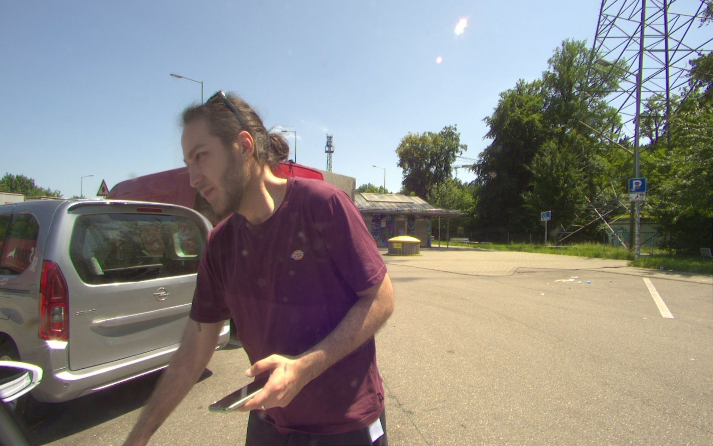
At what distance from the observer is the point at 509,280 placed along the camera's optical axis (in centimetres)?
1171

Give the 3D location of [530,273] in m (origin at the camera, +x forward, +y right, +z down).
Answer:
(13.57, 6.44, 1.57)

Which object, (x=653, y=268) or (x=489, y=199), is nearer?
(x=653, y=268)

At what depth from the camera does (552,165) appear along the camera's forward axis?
32228mm

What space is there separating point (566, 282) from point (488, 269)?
3992 mm

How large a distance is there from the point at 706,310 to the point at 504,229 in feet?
158

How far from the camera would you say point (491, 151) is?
52.3m

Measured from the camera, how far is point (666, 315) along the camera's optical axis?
261 inches

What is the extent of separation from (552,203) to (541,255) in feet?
36.4

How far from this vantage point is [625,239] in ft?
118

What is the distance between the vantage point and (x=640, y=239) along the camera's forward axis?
35.0 meters

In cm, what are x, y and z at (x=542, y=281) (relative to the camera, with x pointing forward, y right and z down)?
(1152, 587, 156)

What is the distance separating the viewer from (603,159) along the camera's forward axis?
164ft

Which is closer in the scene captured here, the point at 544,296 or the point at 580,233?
the point at 544,296

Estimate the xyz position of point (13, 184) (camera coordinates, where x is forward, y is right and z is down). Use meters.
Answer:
(66.42, -62.62, -7.98)

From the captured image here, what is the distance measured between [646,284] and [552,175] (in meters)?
22.7

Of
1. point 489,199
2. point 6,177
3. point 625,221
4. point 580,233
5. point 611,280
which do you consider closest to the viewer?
point 611,280

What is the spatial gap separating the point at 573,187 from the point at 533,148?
1959 centimetres

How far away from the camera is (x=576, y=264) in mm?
17026

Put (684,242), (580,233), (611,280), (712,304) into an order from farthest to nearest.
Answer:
(580,233), (684,242), (611,280), (712,304)

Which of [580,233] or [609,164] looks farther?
[609,164]

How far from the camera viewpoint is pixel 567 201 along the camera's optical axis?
102 feet

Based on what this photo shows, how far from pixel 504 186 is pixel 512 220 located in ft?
14.8
